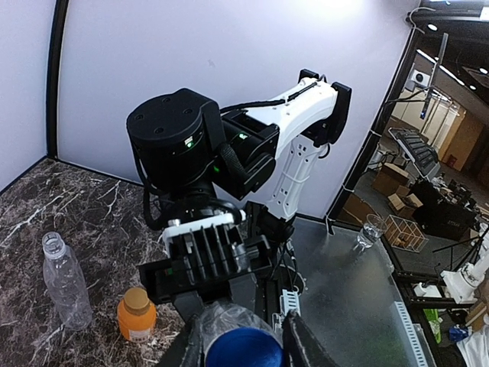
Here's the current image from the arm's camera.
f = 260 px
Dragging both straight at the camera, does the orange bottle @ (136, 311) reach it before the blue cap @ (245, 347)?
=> No
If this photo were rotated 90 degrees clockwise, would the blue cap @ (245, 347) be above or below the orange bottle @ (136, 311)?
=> Below
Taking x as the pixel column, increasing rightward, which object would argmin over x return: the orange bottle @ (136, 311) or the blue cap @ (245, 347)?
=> The orange bottle
